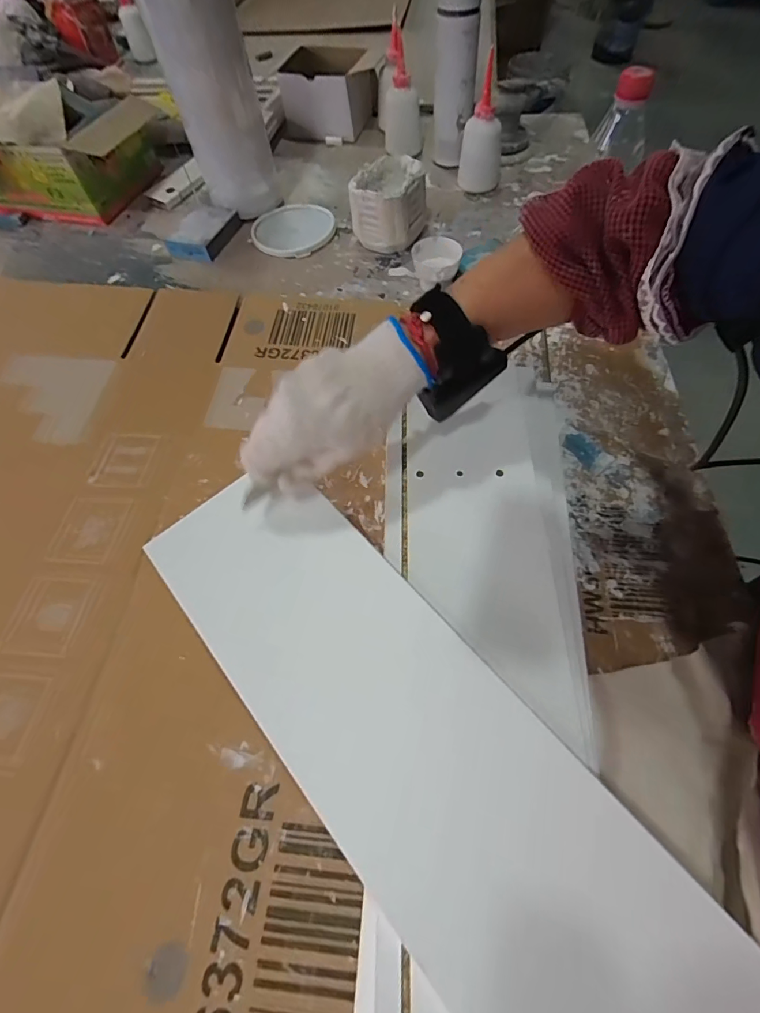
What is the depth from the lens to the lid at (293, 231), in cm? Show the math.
Opposite edges: (250, 231), (336, 231)
Real size across the view ≈ 13.0 cm
Apparent size = 336 - 250 = 86 px
Focal length ≈ 450 px
Depth = focal length * real size / apparent size = 450 * 13.0 / 86 = 68.0 cm
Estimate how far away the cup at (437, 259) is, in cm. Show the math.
Opposite edges: (429, 235), (429, 289)
Real size across the view ≈ 7.1 cm
Apparent size = 289 - 235 = 54 px
Depth = focal length * real size / apparent size = 450 * 7.1 / 54 = 59.2 cm
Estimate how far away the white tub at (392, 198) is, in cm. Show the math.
Opposite edges: (388, 154), (389, 255)
Real size across the view ≈ 14.4 cm
Apparent size = sqrt((389 - 388)^2 + (255 - 154)^2) = 101 px
Depth = focal length * real size / apparent size = 450 * 14.4 / 101 = 64.2 cm
